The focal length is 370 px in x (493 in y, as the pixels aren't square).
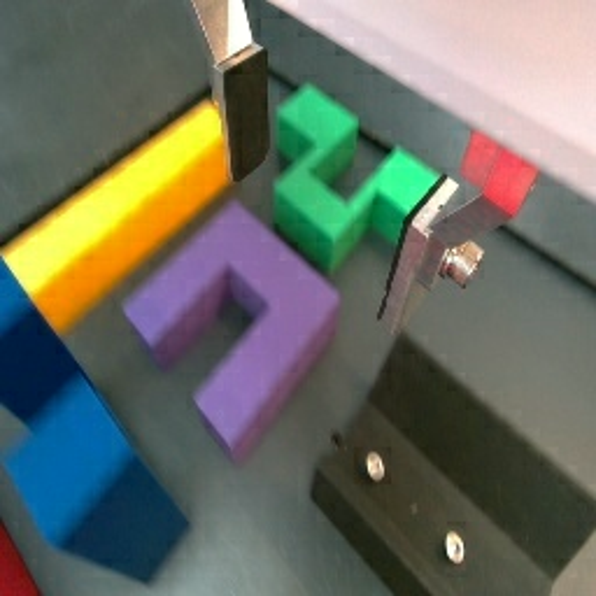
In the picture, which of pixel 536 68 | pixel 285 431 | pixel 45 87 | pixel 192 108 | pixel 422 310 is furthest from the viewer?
pixel 192 108

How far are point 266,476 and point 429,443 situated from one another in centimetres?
9.8

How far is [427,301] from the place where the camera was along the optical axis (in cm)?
27.7

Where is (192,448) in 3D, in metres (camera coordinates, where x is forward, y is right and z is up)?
(0.223, -0.061, -0.068)

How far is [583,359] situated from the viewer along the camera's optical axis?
0.848 feet

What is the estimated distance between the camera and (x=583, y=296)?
0.928 feet

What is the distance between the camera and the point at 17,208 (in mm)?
290

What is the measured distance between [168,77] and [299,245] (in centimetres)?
19.2

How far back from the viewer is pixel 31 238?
0.24 meters

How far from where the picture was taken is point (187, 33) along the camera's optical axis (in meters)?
0.36

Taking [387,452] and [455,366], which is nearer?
[387,452]

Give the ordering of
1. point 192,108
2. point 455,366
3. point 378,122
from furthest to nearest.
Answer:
point 192,108, point 378,122, point 455,366

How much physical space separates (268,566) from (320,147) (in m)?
0.23

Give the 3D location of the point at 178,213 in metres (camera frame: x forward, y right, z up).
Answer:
(0.294, -0.091, 0.053)

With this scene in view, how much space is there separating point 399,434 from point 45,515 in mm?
182

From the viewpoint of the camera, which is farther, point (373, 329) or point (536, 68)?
point (373, 329)

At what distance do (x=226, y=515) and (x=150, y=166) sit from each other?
0.20 m

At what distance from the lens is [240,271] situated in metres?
0.25

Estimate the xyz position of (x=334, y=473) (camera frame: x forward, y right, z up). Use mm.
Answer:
(172, 20, -61)

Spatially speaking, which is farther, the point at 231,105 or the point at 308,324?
the point at 308,324

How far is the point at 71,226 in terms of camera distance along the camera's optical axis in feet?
0.82

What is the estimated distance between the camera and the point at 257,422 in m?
0.21

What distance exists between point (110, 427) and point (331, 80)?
33.3 cm
